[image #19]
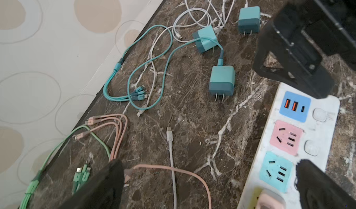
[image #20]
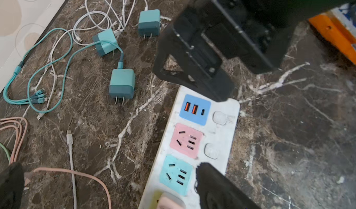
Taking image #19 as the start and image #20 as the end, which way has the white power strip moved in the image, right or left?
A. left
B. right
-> A
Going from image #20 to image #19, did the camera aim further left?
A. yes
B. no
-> A
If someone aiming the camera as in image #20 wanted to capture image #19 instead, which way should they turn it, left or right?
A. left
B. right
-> A
